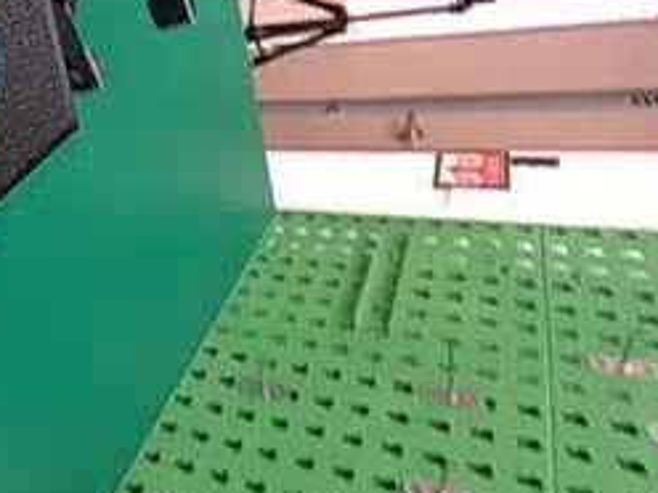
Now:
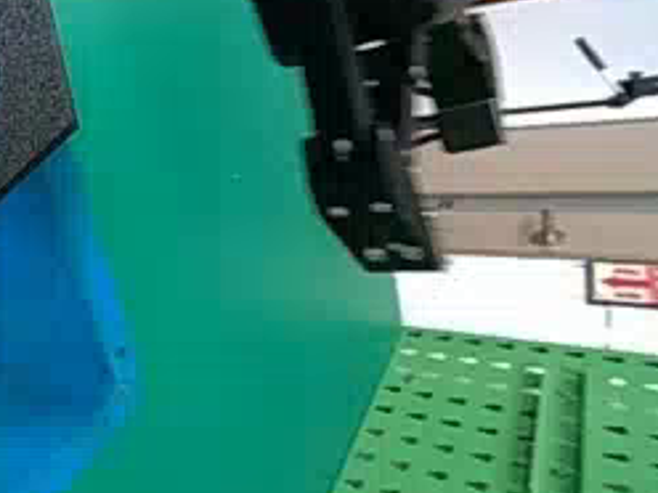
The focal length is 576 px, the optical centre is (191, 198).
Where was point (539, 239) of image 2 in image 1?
[404, 137]
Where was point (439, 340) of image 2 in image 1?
[303, 218]
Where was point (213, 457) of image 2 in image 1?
[88, 294]
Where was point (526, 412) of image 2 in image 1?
[361, 267]
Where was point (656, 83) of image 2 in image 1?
out of view
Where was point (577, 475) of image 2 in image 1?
[389, 308]
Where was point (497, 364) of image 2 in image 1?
[346, 234]
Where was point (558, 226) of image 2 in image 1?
[418, 125]
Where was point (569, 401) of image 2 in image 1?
[395, 257]
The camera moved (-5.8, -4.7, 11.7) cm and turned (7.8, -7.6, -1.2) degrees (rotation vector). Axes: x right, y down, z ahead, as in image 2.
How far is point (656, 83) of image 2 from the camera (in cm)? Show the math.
Match in image 1: out of view, so can't triangulate
Depth: about 102.8 cm
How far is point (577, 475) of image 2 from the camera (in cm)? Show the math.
Match in image 1: (389, 308)
Lens distortion: small
Without the rotation = (389, 308) rotated by (-7.8, 7.6, 1.2) degrees = (485, 407)
Disparity in x = 485 - 577 = -92 px
Pixels from centre = 485 - 191 = 294 px
Depth = (focal length * move right - pixels from centre * move ahead) / disparity = (576 * (-5.8) - 294 * 11.7) / (-92) = (-3340.8 - 3439.8) / (-92) = -6780.6 / (-92) = 73.7 cm
